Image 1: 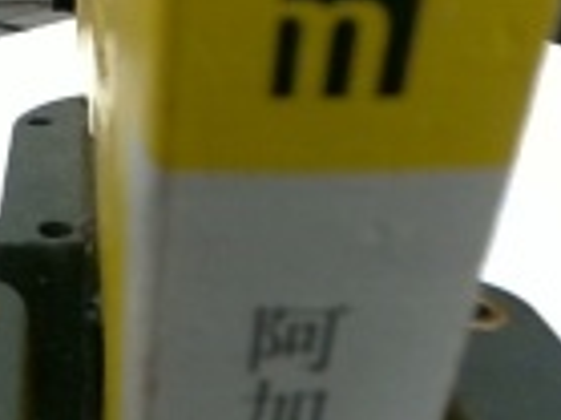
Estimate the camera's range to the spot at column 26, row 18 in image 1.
Roughly 77.6 inches.
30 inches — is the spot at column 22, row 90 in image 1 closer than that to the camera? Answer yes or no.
Yes.
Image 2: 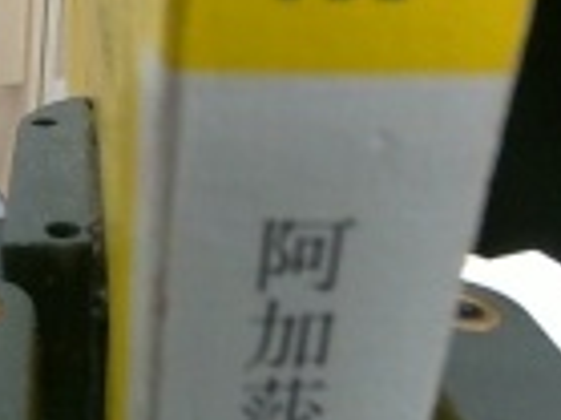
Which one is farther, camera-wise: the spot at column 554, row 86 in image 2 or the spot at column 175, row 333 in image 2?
The spot at column 554, row 86 in image 2.
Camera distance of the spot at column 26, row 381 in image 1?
Roughly 2.5 inches.
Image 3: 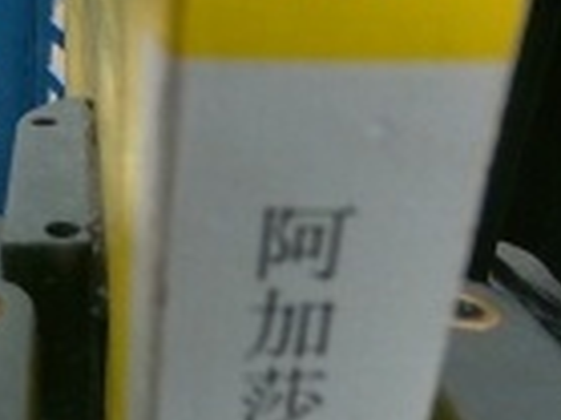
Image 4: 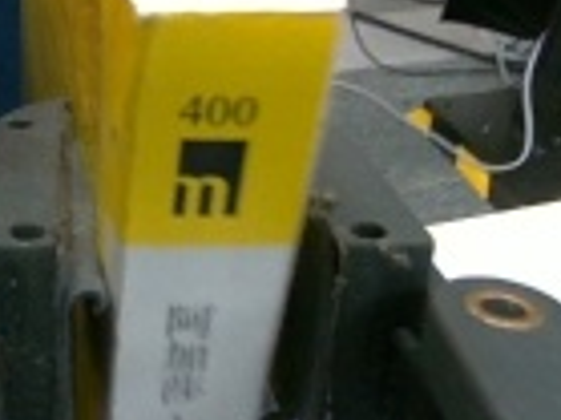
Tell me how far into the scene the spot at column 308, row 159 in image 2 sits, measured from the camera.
Roughly 1.8 inches.
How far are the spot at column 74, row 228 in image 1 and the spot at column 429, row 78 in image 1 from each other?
Roughly 1.9 inches.
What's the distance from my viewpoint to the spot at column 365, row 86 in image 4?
Roughly 67.4 inches.
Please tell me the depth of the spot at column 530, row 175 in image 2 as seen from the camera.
Roughly 59.2 inches.
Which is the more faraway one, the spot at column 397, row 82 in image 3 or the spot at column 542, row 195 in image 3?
The spot at column 542, row 195 in image 3.
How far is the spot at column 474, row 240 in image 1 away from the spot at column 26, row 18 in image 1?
Roughly 81.4 inches.
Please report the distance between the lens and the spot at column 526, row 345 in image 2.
Roughly 3.0 inches.
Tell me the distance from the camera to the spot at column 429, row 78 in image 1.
Roughly 1.6 inches.
